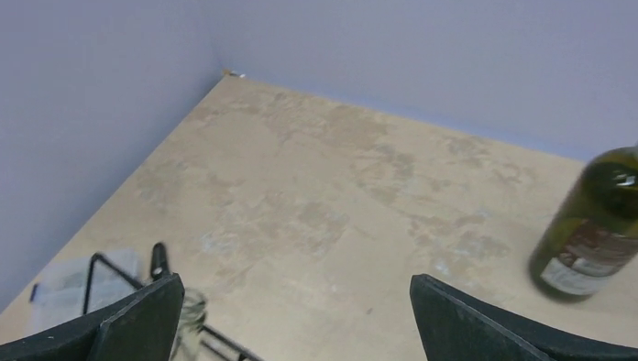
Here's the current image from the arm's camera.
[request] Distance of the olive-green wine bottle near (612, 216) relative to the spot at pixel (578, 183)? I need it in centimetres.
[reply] 4.1 cm
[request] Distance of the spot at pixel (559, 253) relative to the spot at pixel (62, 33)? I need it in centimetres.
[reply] 69.1 cm
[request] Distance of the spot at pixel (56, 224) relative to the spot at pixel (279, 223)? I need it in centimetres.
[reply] 37.7 cm
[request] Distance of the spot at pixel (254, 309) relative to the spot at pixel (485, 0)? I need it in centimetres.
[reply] 48.6 cm
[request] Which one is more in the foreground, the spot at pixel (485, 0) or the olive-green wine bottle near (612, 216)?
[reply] The olive-green wine bottle near (612, 216)
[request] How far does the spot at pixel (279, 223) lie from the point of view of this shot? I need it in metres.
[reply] 0.588 m
